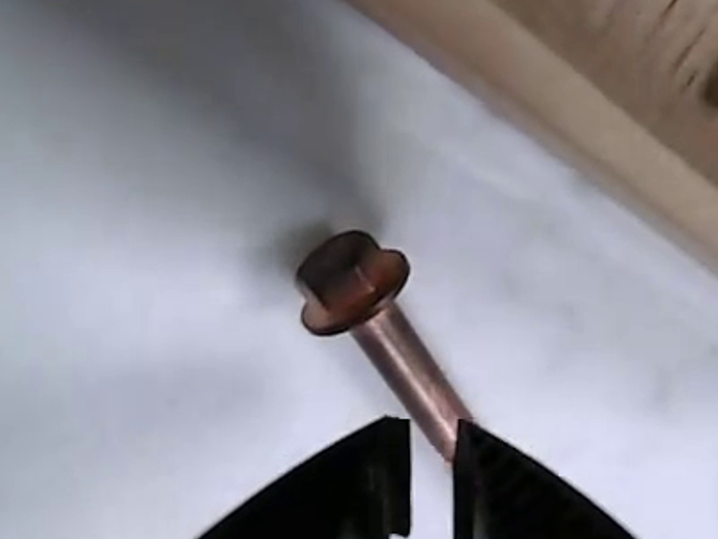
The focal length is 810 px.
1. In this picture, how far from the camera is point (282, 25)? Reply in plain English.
The camera sees point (282, 25) at a depth of 13.8 centimeters.
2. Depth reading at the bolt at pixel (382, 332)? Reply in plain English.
Seen from the camera, the bolt at pixel (382, 332) lies at a depth of 14.5 centimeters.
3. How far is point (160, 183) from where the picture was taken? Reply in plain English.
In camera coordinates, point (160, 183) has a depth of 14.2 centimeters.
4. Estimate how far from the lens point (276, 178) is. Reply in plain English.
Point (276, 178) is at a depth of 14.5 centimeters.
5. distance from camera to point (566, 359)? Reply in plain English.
From the lens, point (566, 359) is about 16.4 centimeters away.
